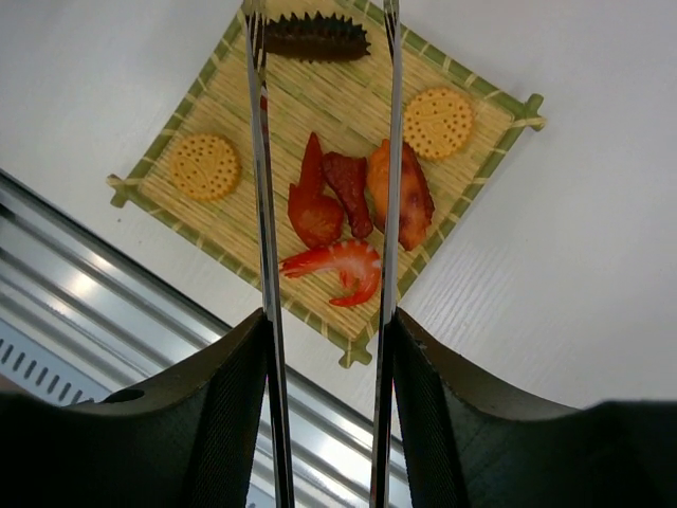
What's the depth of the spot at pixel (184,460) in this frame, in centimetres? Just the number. 6.3
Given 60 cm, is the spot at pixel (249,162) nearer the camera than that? yes
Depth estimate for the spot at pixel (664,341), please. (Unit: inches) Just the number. 11.9
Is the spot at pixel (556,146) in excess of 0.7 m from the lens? no
